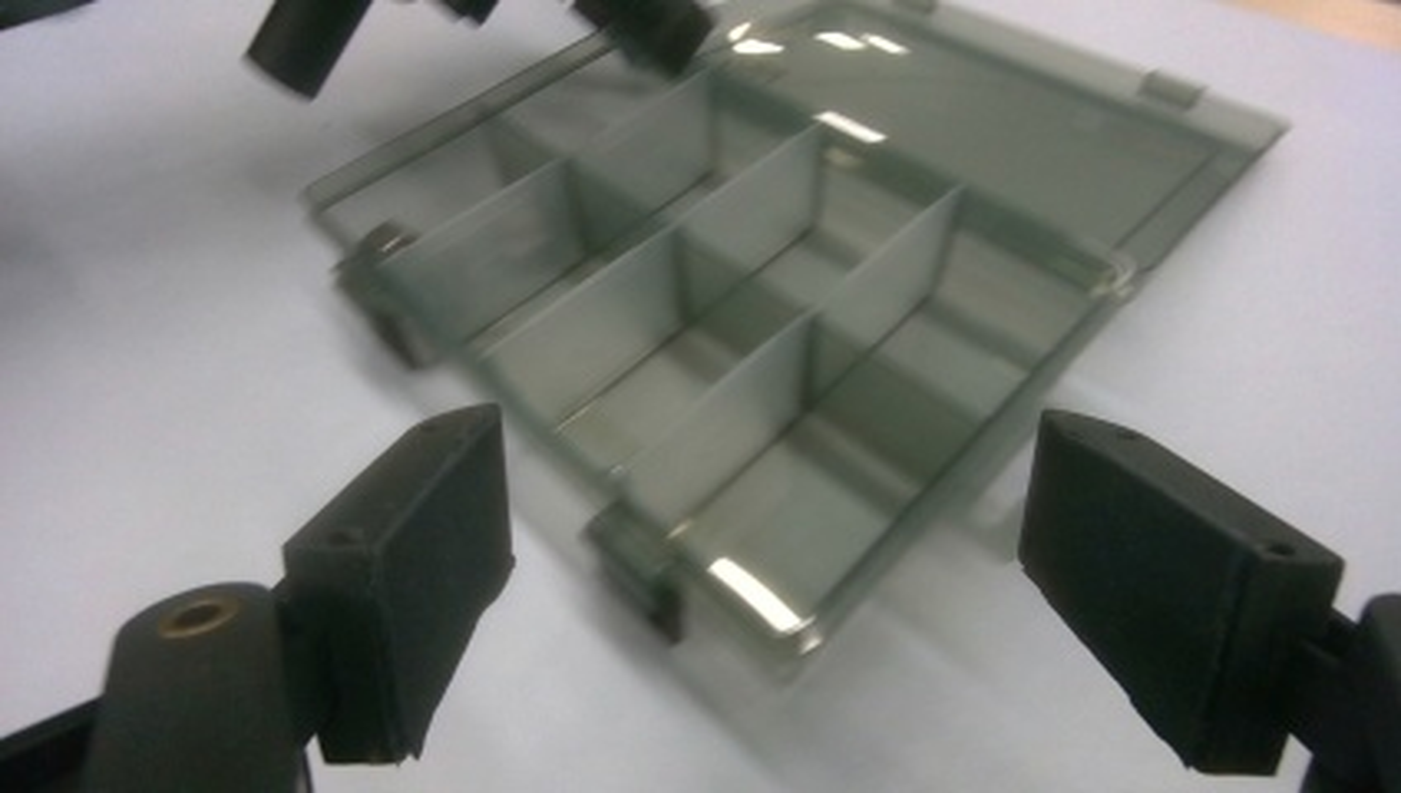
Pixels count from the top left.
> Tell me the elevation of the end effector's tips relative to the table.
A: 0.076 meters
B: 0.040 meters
A: 0.076 meters
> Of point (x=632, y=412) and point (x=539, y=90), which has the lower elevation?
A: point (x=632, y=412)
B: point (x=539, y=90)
A: point (x=632, y=412)
